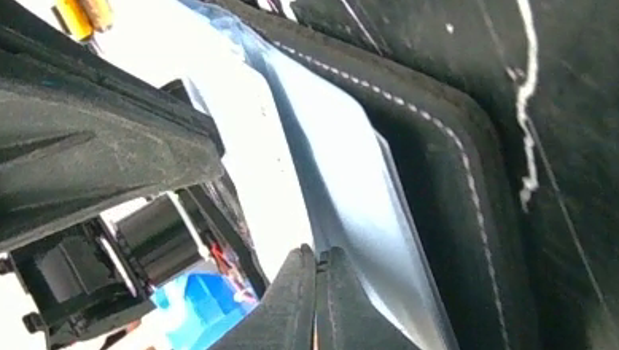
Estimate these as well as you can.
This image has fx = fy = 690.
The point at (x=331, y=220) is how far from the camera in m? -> 0.145 metres
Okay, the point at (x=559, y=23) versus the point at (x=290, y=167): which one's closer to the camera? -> the point at (x=559, y=23)
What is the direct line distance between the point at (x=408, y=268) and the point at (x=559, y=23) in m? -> 0.060 metres
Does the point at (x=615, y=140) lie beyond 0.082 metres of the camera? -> no
